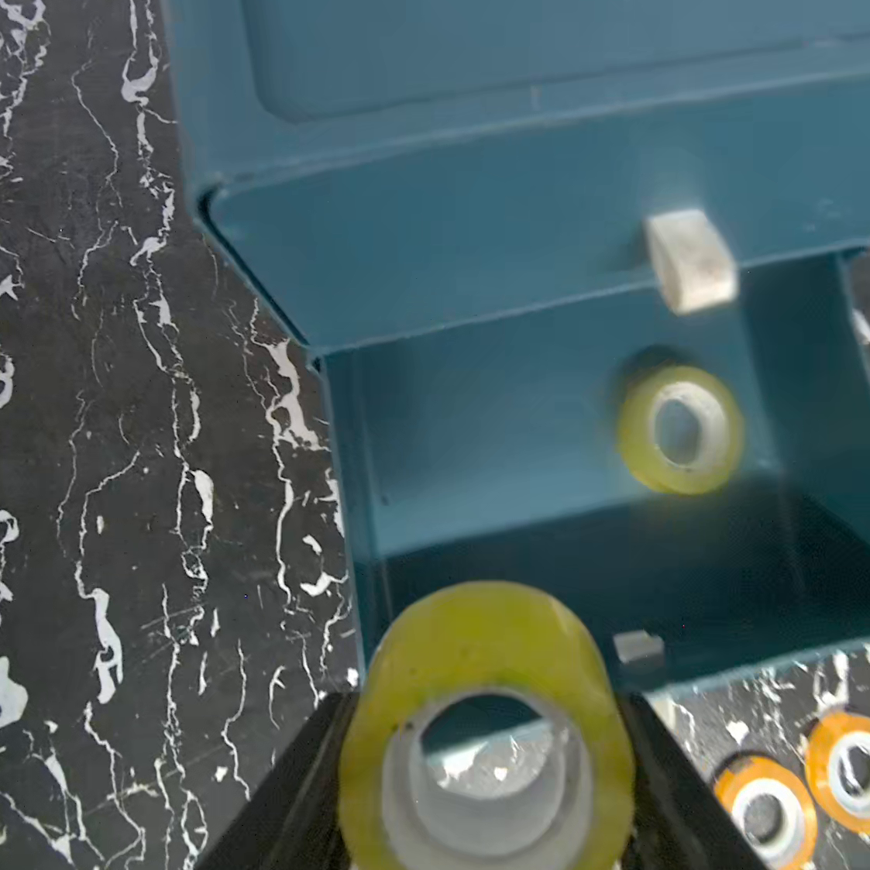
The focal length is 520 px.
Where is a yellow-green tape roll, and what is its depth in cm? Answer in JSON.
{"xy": [678, 384], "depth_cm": 22.2}
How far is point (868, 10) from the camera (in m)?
0.093
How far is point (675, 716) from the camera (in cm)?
28.3
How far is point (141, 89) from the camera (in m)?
0.319
